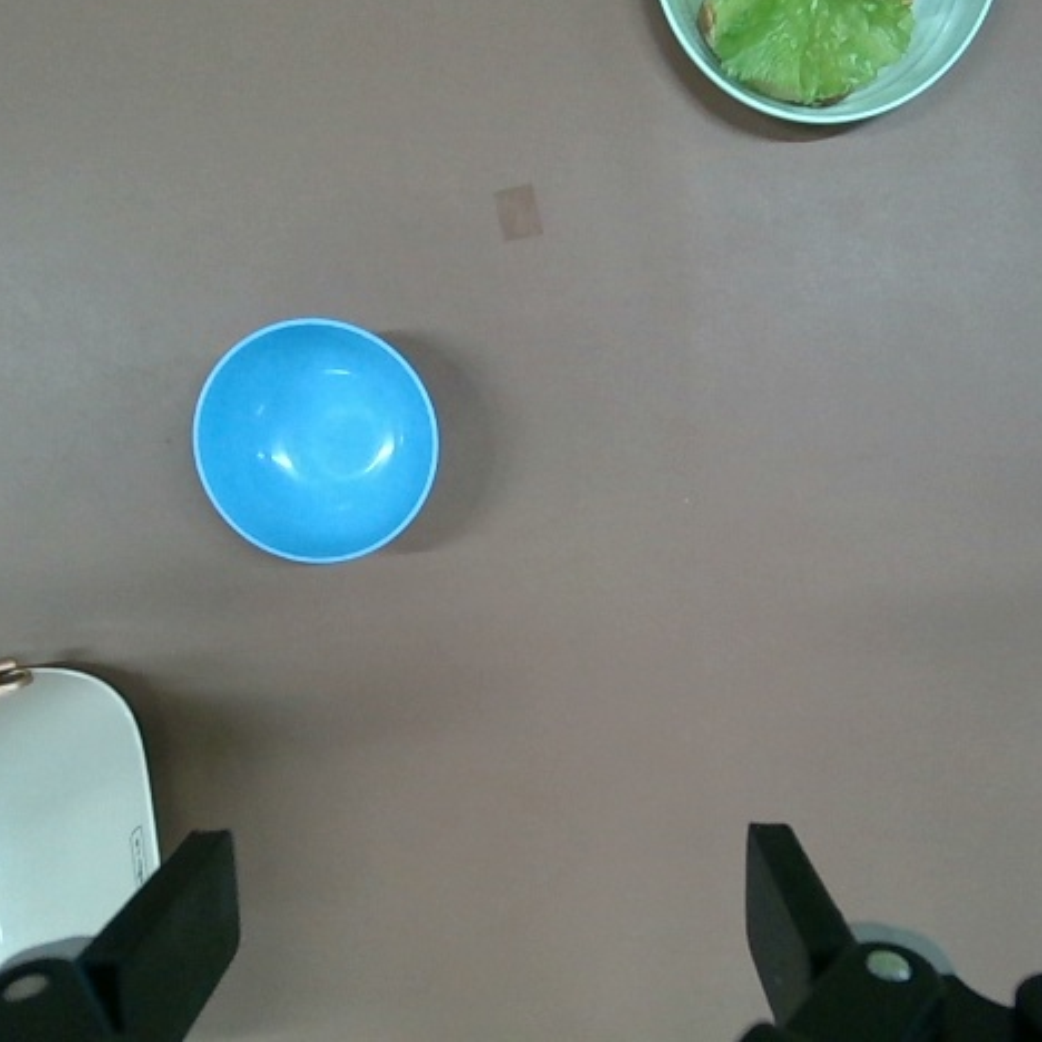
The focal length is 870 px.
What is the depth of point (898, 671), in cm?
55.5
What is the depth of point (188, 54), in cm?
49.4
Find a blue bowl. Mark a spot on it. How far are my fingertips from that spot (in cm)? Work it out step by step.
Where the fingertips would meet: pixel (496, 843), depth ~ 16.4 cm
Blue bowl: pixel (312, 430), depth ~ 51.9 cm
Ahead = object depth - fingertip depth = 51.9 - 16.4 = 35.5 cm
Right of the fingertips ~ -13.3 cm
Down from the fingertips ~ -11.4 cm
Distance = sqrt(ahead**2 + right**2 + down**2) = sqrt(35.5**2 + (-13.3)**2 + (-11.4)**2) = 39.6 cm
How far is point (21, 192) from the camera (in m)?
0.50
